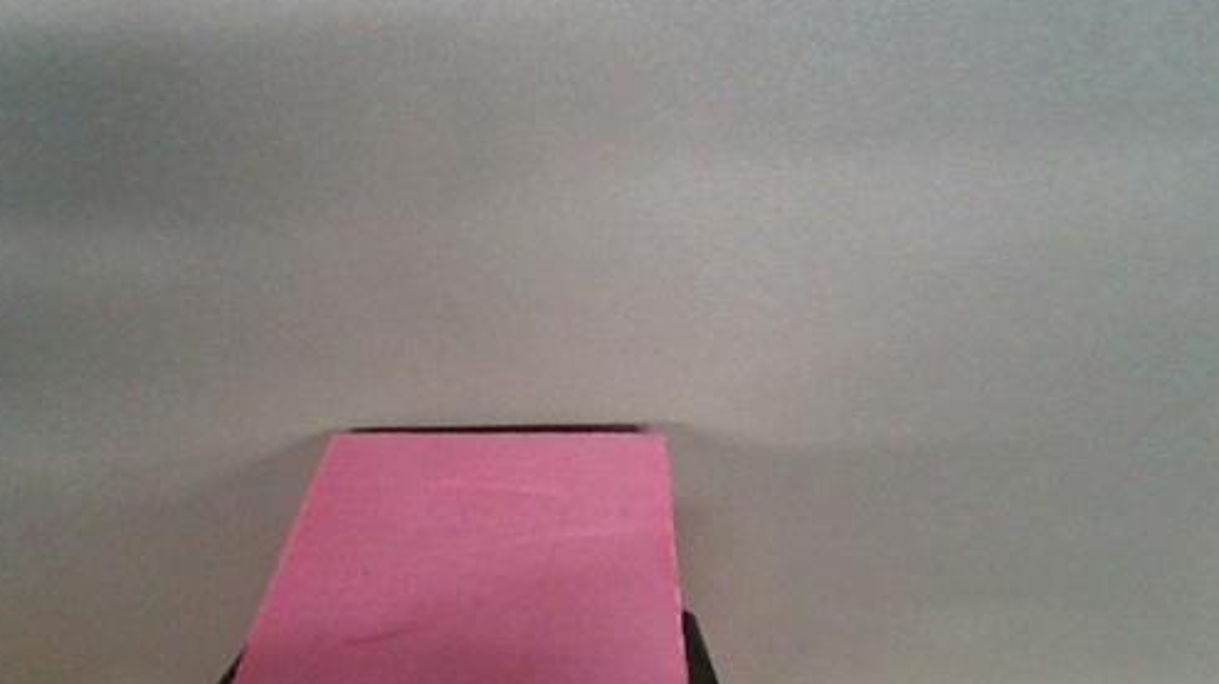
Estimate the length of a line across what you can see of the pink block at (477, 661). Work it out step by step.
Real size ≈ 5.5 cm
Endpoints: (245, 661), (684, 661)
Size in the image = 684 - 245 = 439 px
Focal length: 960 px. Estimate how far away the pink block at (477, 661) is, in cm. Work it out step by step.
Distance from the camera = focal length × real size / size in the image = 960 × 5.5 / 439 = 12.0 cm
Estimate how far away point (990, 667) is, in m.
0.197
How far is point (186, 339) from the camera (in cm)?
16.9
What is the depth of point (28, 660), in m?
0.194
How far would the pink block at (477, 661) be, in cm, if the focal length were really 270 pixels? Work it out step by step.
Distance from the camera = focal length × real size / size in the image = 270 × 5.5 / 439 = 3.4 cm
